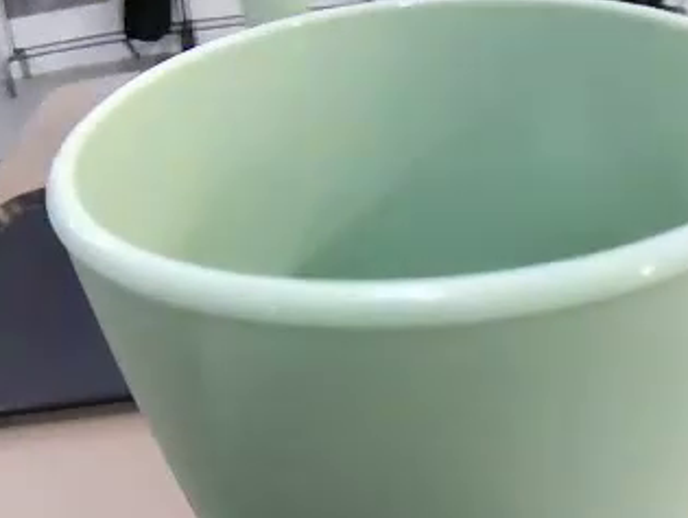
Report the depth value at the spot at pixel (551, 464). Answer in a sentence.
The distance from the camera to the spot at pixel (551, 464) comes out to 0.059 m.
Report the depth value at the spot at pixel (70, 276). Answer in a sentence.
The distance from the camera to the spot at pixel (70, 276) comes out to 0.626 m.
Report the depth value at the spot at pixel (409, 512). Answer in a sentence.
The distance from the camera to the spot at pixel (409, 512) comes out to 0.062 m.
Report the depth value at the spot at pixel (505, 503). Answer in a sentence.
The distance from the camera to the spot at pixel (505, 503) comes out to 0.061 m.
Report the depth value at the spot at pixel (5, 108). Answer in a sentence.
The distance from the camera to the spot at pixel (5, 108) comes out to 3.873 m.
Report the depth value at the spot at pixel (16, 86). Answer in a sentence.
The distance from the camera to the spot at pixel (16, 86) comes out to 4.168 m.
